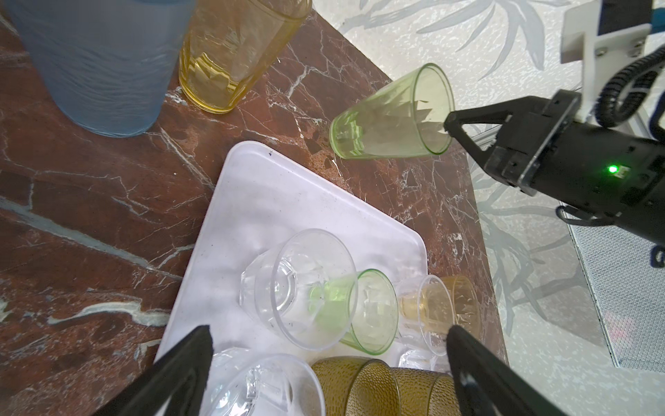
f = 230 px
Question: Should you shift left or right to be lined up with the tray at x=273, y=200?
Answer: left

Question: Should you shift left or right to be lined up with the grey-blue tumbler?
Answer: left

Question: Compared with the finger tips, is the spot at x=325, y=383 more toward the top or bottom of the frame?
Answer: Bottom

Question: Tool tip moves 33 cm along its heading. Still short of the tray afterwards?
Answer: No

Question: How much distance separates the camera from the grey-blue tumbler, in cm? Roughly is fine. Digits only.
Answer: 12

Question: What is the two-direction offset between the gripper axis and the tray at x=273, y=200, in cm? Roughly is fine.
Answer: left by 7 / down by 3

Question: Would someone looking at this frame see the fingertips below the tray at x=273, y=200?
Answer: Yes

